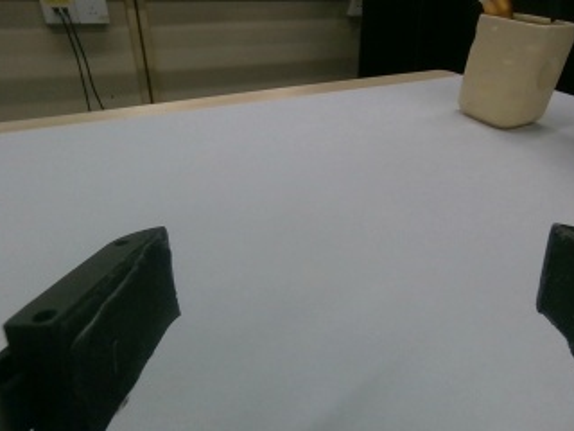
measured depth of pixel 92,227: 254 millimetres
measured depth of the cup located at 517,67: 380 millimetres
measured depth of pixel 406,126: 417 millimetres
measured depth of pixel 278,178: 312 millimetres
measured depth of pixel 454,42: 1253 millimetres
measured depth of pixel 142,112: 478 millimetres
